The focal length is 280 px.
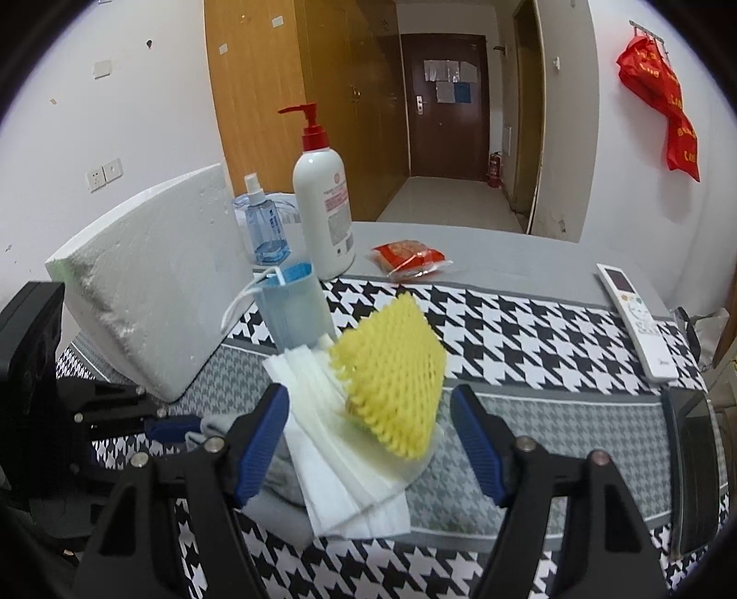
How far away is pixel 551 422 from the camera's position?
0.16m

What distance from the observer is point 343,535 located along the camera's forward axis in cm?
12.4

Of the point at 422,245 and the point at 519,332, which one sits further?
the point at 422,245

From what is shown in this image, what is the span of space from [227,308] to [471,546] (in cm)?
28.8

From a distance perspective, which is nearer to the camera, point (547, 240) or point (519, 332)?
point (519, 332)

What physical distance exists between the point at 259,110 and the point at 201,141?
35.6cm

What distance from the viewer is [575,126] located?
823mm

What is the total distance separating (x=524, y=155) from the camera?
1939mm

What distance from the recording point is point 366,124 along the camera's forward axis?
5.764 ft

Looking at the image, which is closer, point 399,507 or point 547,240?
point 399,507

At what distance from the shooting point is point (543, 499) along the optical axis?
47mm

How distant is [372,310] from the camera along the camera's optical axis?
27.5 cm

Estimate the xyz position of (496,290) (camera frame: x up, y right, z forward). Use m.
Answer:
(0.026, 0.137, 0.282)

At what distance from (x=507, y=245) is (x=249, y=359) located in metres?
0.35

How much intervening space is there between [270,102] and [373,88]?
1.18 m

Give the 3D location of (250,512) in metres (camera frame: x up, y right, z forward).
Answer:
(-0.124, -0.074, 0.133)

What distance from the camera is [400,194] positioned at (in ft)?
9.32

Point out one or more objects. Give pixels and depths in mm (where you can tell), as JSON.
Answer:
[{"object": "white remote control", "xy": [638, 323]}, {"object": "white pump bottle", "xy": [325, 208], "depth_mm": 270}, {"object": "small blue spray bottle", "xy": [263, 221], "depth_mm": 335}, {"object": "red packet", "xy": [410, 258], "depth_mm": 295}, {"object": "yellow foam net", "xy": [392, 383]}, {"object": "white foam block", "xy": [148, 295], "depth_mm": 167}]
